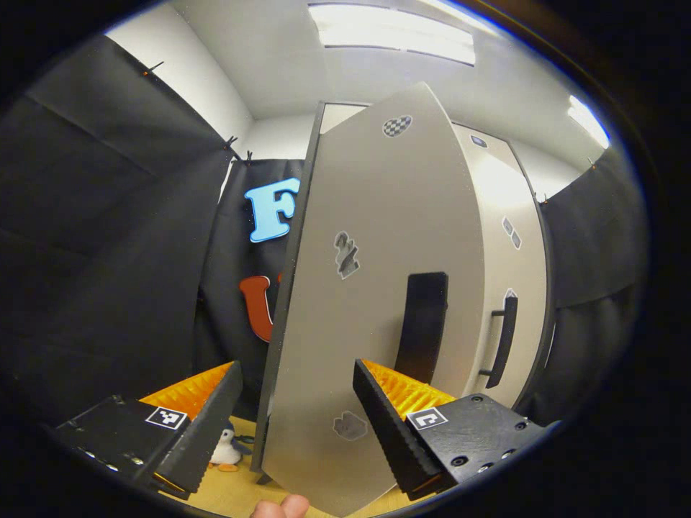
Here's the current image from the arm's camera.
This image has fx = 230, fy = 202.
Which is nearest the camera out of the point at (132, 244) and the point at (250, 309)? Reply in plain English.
The point at (132, 244) is closest.
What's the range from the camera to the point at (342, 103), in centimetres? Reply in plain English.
About 45.5 cm from the camera.
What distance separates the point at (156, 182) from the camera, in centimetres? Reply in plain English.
Estimated at 49.9 cm.
